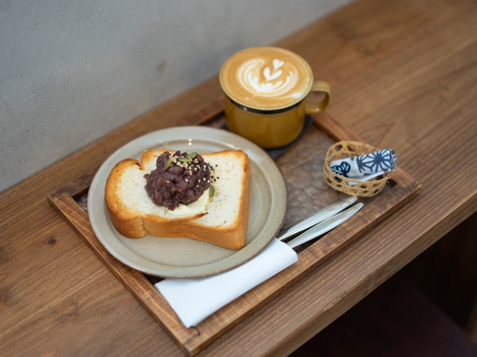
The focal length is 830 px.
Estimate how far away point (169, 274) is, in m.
0.72
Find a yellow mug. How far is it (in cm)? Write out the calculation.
Location: (269, 95)
Opposite edges: (224, 63), (304, 118)
Span in the image = √((304 − 224)² + (118 − 63)²) = 97 px
Real span ≈ 9.5 cm
Depth = focal length × real span / span in the image = 830 × 9.5 / 97 = 81.3 cm
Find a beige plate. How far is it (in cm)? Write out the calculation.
Location: (189, 248)
Opposite edges: (93, 229), (284, 187)
Span in the image = √((284 − 93)² + (229 − 187)²) = 196 px
Real span ≈ 17.8 cm
Depth = focal length × real span / span in the image = 830 × 17.8 / 196 = 75.4 cm
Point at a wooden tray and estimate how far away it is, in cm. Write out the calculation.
Location: (299, 208)
Opposite edges: (114, 274), (409, 175)
Span in the image = √((409 − 114)² + (274 − 175)²) = 311 px
Real span ≈ 29.2 cm
Depth = focal length × real span / span in the image = 830 × 29.2 / 311 = 77.9 cm
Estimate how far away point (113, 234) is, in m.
0.75
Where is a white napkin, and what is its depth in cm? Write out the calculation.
Location: (224, 284)
Opposite edges: (172, 306), (295, 253)
Span in the image = √((295 − 172)² + (306 − 253)²) = 134 px
Real span ≈ 11.6 cm
Depth = focal length × real span / span in the image = 830 × 11.6 / 134 = 71.9 cm
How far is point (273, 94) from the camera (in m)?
0.80
